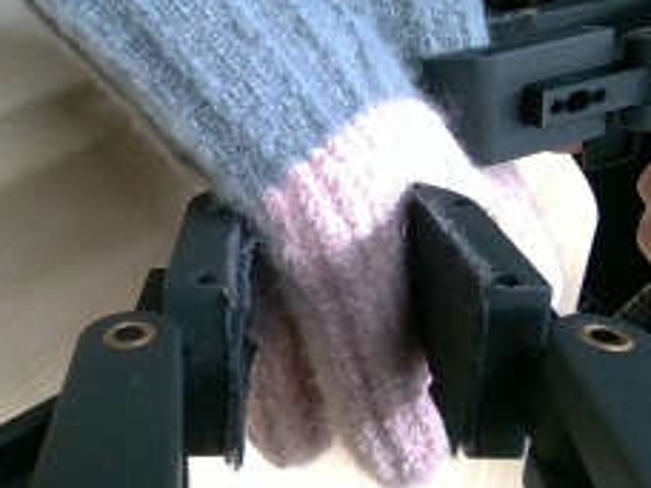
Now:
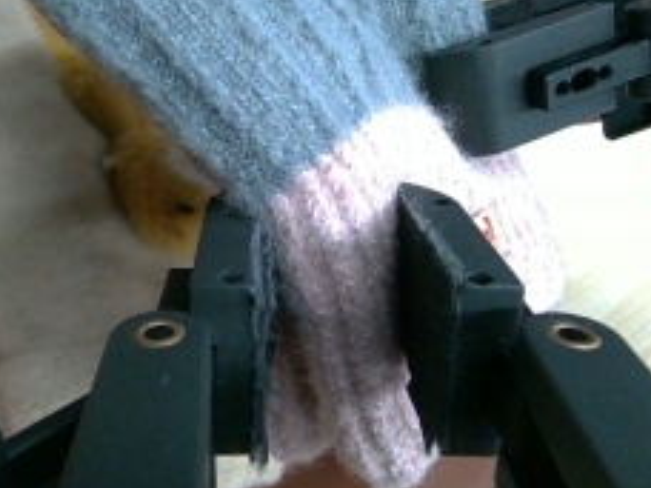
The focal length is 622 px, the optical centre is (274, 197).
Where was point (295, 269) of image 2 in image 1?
moved
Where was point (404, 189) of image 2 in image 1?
moved
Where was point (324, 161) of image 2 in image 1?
moved
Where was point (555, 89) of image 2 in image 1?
moved
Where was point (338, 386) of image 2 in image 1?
moved
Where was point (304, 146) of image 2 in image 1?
moved
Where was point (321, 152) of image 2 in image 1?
moved
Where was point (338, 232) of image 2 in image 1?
moved
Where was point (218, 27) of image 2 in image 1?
moved
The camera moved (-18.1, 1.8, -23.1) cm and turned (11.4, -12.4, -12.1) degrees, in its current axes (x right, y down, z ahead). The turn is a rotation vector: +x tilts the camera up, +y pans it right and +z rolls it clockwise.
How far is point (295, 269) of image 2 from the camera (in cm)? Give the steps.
Same point in image 1: it moved, so can't triangulate
Depth ≈ 8.8 cm
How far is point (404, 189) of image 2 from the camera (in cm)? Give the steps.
Same point in image 1: it moved, so can't triangulate
Depth ≈ 9.3 cm
